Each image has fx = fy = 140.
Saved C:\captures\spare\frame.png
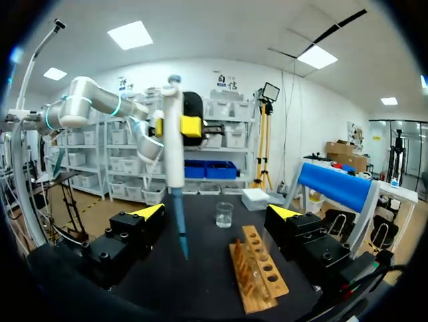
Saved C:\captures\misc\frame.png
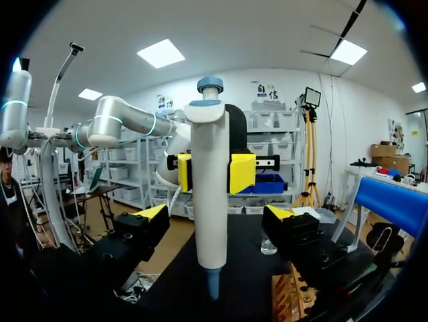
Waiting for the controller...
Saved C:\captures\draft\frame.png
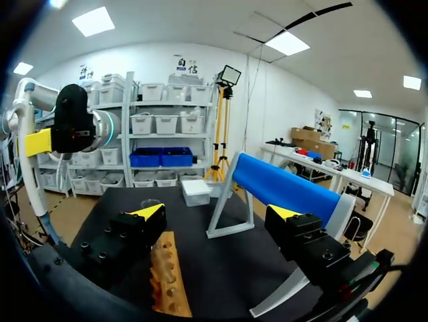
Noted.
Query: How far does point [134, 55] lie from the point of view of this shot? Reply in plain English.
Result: Judging by eye, point [134, 55] is 1.657 meters from the camera.
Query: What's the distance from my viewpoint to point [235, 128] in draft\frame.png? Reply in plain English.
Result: The z-distance from the camera to point [235, 128] in draft\frame.png is 2.553 meters.
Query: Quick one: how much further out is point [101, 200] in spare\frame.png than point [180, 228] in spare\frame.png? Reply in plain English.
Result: The depth gap between point [180, 228] in spare\frame.png and the farther point [101, 200] in spare\frame.png is 1.592 meters.
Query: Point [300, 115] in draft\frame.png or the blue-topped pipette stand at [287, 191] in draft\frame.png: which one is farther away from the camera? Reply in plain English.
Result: Between the blue-topped pipette stand at [287, 191] in draft\frame.png and point [300, 115] in draft\frame.png, the one that lies farther from the camera is point [300, 115] in draft\frame.png.
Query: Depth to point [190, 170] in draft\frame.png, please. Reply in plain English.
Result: Point [190, 170] in draft\frame.png is at a depth of 2.377 meters.
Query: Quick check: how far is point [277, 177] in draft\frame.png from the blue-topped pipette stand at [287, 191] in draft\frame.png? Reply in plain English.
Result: The actual distance between point [277, 177] in draft\frame.png and the blue-topped pipette stand at [287, 191] in draft\frame.png is close to 0.035 meters.
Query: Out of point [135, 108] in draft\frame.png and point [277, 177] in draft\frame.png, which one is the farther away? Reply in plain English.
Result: Of the pair point [135, 108] in draft\frame.png and point [277, 177] in draft\frame.png, the one farther out is point [135, 108] in draft\frame.png.
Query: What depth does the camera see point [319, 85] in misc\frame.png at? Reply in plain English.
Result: Along the camera's viewing axis, point [319, 85] in misc\frame.png is 1.913 meters out.
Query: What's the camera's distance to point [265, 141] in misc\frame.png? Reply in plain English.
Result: Seen from the camera, point [265, 141] in misc\frame.png lies at a depth of 2.065 meters.
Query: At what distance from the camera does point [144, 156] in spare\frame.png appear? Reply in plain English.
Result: Point [144, 156] in spare\frame.png sits 0.406 meters from the camera.
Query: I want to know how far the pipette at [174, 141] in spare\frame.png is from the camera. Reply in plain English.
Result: Measured from the camera, the pipette at [174, 141] in spare\frame.png is 0.161 meters away.
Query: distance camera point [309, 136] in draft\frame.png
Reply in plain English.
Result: Relative to the camera, point [309, 136] in draft\frame.png sits at a depth of 2.837 meters.
